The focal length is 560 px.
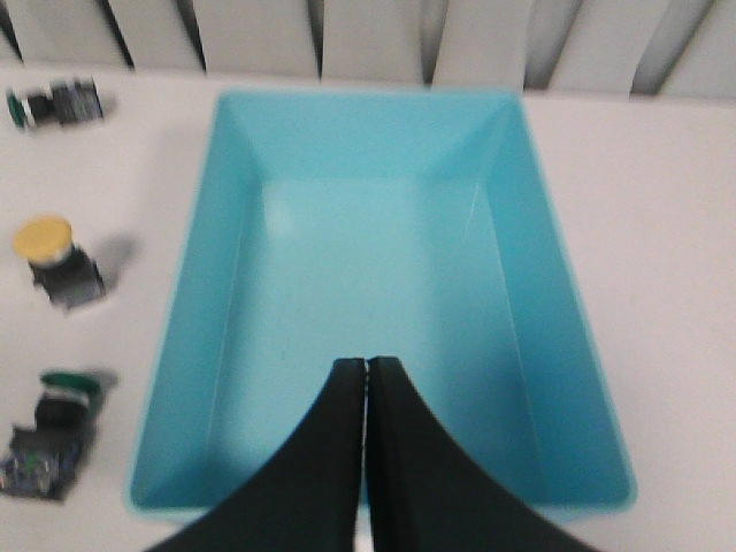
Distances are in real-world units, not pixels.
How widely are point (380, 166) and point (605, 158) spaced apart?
0.725 feet

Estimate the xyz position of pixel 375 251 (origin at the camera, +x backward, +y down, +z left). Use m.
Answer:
(-0.463, -0.009, -0.009)

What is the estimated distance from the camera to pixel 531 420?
38.4cm

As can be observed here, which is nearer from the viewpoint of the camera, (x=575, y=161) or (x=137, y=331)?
(x=137, y=331)

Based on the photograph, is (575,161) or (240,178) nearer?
(240,178)

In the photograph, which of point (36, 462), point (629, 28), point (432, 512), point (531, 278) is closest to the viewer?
point (432, 512)

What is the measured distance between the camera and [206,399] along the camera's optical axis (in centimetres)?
36.3

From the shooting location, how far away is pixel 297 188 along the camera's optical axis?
1.646 feet

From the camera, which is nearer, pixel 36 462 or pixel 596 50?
pixel 36 462

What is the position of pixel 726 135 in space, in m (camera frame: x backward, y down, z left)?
(-0.567, -0.126, -0.359)

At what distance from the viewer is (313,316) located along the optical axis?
1.384 feet

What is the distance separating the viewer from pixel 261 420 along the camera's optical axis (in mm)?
370

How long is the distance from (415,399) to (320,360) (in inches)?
12.29

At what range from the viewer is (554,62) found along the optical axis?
59.0 centimetres

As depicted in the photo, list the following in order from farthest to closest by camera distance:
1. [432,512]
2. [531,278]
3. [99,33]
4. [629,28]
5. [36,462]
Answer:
[99,33] → [629,28] → [531,278] → [36,462] → [432,512]

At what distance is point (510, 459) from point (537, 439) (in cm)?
2.3

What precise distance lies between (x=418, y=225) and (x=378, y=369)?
382 mm

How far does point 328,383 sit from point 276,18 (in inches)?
19.69

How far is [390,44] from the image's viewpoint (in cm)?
55.8

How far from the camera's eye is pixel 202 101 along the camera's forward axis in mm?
571

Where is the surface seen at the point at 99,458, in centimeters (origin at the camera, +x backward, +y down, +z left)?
(-36.0, 12.3, 16.7)

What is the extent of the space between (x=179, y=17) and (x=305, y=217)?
0.797 ft

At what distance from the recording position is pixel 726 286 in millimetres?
458
